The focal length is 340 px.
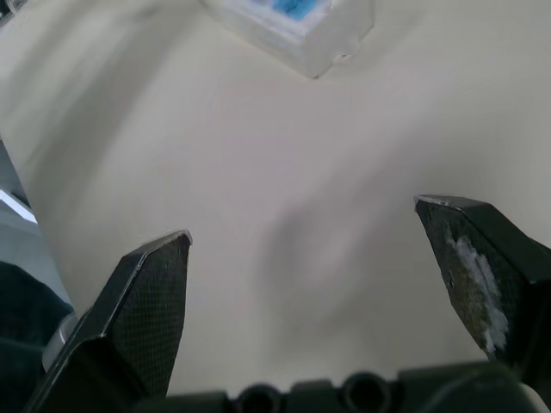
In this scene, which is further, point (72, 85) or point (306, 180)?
point (72, 85)

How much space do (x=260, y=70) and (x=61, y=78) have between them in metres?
0.26

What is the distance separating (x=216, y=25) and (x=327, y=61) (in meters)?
0.13

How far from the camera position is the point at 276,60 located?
0.730 feet

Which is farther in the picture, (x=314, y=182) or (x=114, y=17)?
(x=114, y=17)

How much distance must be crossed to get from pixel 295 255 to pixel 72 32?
0.41 m

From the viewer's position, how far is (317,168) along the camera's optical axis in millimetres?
172

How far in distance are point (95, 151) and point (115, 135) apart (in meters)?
0.02

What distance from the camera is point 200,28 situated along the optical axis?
0.29 metres

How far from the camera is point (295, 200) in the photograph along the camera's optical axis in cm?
16.9

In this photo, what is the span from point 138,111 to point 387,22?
197 mm

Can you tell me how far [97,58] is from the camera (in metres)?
0.34

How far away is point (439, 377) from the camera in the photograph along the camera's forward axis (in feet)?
0.17

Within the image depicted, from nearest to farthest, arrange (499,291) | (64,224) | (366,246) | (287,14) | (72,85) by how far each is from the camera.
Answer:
(499,291) → (366,246) → (287,14) → (64,224) → (72,85)

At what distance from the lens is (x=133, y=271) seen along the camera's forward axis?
0.230 feet

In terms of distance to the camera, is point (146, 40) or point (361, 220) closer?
point (361, 220)

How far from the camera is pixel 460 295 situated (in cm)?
8.1

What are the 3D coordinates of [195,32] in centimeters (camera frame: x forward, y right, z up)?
(29.0, -6.6, 15.0)

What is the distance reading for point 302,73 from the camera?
205 millimetres

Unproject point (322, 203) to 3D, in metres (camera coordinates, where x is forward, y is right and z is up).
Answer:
(0.162, 0.024, 0.001)

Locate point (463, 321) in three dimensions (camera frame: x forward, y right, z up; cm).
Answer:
(8.1, 4.6, -2.8)

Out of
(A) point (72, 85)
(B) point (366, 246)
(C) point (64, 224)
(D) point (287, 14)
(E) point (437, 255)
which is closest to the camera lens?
(E) point (437, 255)
